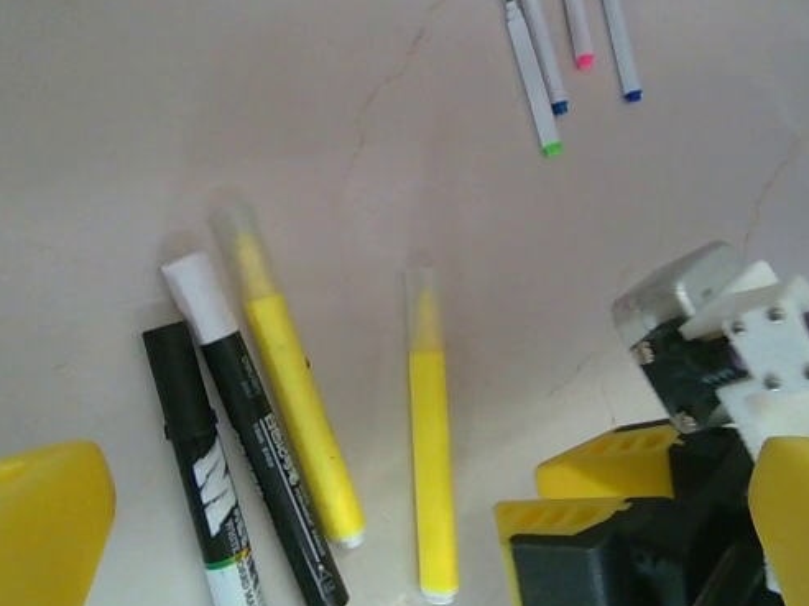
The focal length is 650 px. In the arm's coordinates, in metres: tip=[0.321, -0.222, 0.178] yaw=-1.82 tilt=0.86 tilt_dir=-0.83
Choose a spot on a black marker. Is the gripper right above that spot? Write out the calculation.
Black marker: pixel (214, 472)
Where the gripper would land: (198, 427)
Error right in the picture ≈ 0.007 m
Error up in the picture ≈ -0.014 m
Picture right, in the arm's axes = (cos(yaw), sin(yaw)) = (cos(-1.82), sin(-1.82)) = (-0.247, -0.969)
Picture up, in the arm's axes = (-sin(yaw), cos(yaw)) = (0.969, -0.247)
Move = error right × picture right + error up × picture up = 0.007 × (-0.247, -0.969) + (-0.014) × (0.969, -0.247) = (-0.015, -0.003) m
Goal = tip + move = (0.321, -0.222) + (-0.015, -0.003) = (0.306, -0.225) m
Distance to move = √((-0.015)² + (-0.003)²) = 0.015 m
Lined up (within 0.02 m)? 0.015 < 0.02, so yes
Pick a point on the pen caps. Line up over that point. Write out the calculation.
Pen caps: pixel (420, 309)
Where the gripper would land: (198, 427)
Error right in the picture ≈ 0.093 m
Error up in the picture ≈ 0.045 m
Picture right, in the arm's axes = (cos(yaw), sin(yaw)) = (cos(-1.82), sin(-1.82)) = (-0.247, -0.969)
Picture up, in the arm's axes = (-sin(yaw), cos(yaw)) = (0.969, -0.247)
Move = error right × picture right + error up × picture up = 0.093 × (-0.247, -0.969) + 0.045 × (0.969, -0.247) = (0.021, -0.101) m
Goal = tip + move = (0.321, -0.222) + (0.021, -0.101) = (0.342, -0.323) m
Distance to move = √(0.021² + (-0.101)²) = 0.103 m
Lined up already (within 0.02 m)? 0.103 ≥ 0.02, so no
